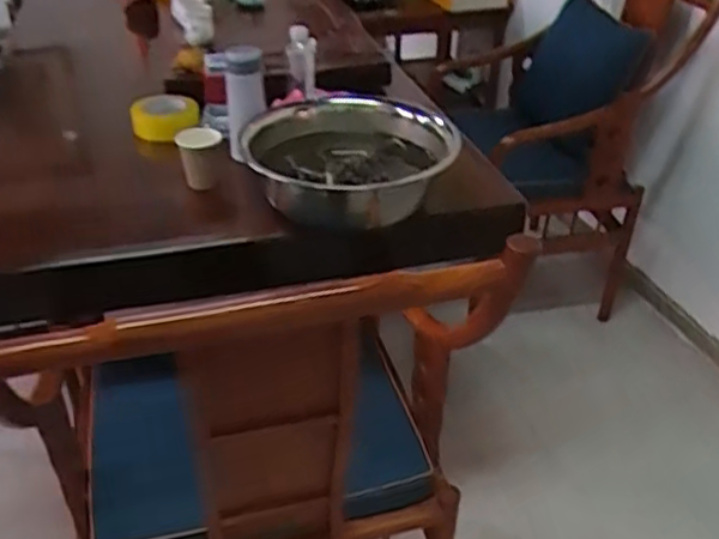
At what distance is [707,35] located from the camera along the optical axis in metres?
1.767

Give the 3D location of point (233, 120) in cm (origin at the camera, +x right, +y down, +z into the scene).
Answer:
(-26.4, -31.2, 152.0)

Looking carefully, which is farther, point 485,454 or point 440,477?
point 485,454

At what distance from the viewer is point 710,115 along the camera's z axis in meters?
1.937

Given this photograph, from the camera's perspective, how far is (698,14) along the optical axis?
1.781m

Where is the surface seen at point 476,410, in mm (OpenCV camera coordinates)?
(313, 377, 1947)

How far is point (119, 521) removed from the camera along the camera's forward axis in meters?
1.160

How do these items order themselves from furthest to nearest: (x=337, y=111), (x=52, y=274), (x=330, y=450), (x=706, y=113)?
(x=706, y=113), (x=337, y=111), (x=52, y=274), (x=330, y=450)

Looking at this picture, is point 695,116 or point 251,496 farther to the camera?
point 695,116

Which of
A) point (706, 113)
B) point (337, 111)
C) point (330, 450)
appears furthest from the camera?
point (706, 113)

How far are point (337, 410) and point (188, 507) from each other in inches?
17.30

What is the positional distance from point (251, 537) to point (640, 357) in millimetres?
1448

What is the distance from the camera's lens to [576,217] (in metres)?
2.097

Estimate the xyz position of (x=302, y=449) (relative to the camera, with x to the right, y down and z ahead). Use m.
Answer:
(-0.072, 0.229, 0.921)

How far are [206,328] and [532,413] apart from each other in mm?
1609

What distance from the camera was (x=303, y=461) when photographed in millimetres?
944

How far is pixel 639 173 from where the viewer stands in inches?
83.68

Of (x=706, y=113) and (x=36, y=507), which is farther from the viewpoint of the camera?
(x=706, y=113)

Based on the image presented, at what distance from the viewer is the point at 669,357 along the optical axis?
2.085 metres

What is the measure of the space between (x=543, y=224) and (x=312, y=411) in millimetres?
1365

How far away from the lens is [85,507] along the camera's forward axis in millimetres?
1029

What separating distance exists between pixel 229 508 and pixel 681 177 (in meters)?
1.641

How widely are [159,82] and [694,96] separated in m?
1.369
